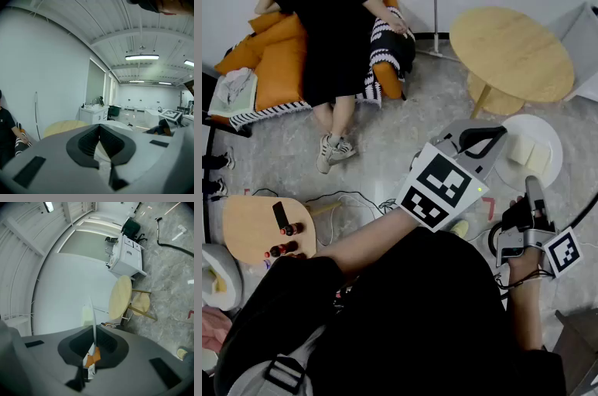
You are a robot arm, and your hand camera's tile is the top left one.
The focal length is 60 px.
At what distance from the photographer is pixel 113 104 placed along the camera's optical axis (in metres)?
4.40

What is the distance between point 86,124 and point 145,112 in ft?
11.88

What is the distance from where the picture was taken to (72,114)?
136.1cm

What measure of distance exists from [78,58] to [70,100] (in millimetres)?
1146

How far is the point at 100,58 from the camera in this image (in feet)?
6.68

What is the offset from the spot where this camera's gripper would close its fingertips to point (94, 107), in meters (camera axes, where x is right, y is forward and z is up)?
(-0.106, 1.734, -0.287)

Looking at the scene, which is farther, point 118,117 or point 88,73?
point 118,117

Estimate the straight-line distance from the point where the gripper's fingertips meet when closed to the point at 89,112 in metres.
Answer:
1.27

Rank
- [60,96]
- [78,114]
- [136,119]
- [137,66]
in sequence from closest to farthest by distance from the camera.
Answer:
[60,96], [78,114], [137,66], [136,119]

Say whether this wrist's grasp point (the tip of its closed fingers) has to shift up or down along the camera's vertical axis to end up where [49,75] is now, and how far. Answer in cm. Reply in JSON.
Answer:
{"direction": "up", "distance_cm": 44.9}

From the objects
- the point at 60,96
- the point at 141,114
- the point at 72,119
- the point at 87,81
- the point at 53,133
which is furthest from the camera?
the point at 141,114

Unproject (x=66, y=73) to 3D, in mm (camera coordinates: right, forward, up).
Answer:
(-688, 1141, 508)

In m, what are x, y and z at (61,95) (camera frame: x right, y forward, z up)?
(-0.746, 1.104, 0.036)

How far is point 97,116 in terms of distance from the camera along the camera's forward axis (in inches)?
57.80

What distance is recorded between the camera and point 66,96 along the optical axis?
1196 mm

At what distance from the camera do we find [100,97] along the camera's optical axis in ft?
8.42

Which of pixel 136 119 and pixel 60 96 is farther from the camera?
pixel 136 119

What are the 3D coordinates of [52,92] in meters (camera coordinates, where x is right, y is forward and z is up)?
(-0.853, 0.934, 0.090)

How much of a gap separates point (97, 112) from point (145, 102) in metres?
4.89

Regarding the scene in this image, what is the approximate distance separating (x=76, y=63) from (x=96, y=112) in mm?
1324

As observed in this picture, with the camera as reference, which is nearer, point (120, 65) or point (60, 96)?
point (60, 96)

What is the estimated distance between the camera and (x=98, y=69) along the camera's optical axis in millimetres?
2469

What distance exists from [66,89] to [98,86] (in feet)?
5.37

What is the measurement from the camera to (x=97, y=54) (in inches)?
72.15

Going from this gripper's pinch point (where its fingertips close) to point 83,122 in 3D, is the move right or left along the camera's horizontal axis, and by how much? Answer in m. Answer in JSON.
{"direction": "left", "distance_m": 0.228}

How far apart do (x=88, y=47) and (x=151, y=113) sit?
374.2cm

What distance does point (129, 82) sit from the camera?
14.895 ft
